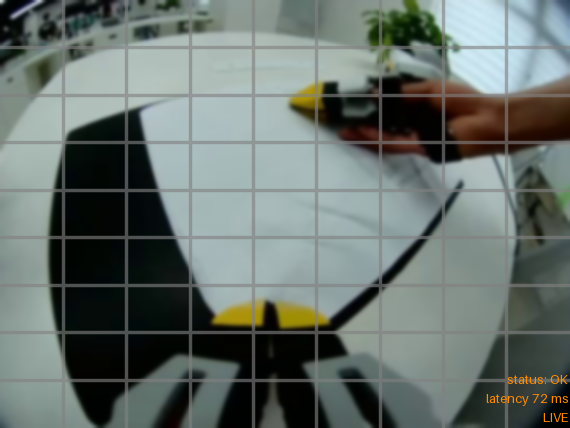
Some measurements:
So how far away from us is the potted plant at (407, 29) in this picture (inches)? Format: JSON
{"value_in": 20.7}
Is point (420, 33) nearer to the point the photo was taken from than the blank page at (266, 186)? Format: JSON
{"value": false}
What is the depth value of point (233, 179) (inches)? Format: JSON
{"value_in": 7.1}
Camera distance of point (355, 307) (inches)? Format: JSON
{"value_in": 5.4}
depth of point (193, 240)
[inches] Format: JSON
{"value_in": 5.5}
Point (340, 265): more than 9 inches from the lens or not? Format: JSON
{"value": false}
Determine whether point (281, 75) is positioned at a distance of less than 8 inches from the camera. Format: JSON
{"value": false}
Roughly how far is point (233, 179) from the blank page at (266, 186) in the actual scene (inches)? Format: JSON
{"value_in": 1.1}
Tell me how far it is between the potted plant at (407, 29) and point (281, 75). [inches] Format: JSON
{"value_in": 24.6}
